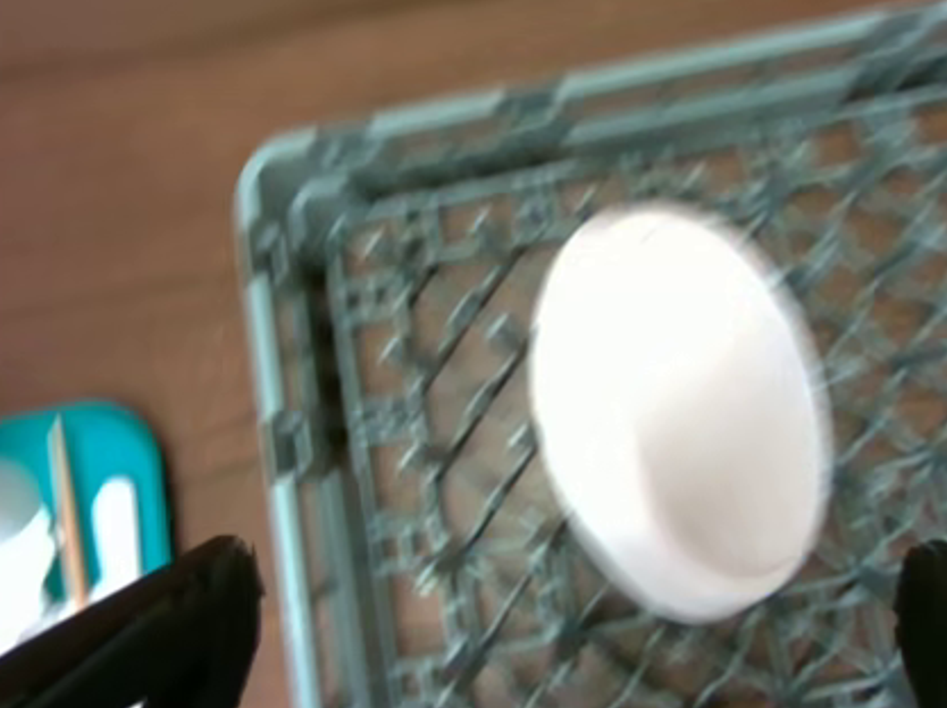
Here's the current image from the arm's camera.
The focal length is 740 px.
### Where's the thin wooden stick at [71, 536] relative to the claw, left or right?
left

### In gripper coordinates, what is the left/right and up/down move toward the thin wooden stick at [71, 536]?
left by 11.4 in, down by 8.7 in

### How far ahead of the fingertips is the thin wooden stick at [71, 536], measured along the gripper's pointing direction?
9.9 in

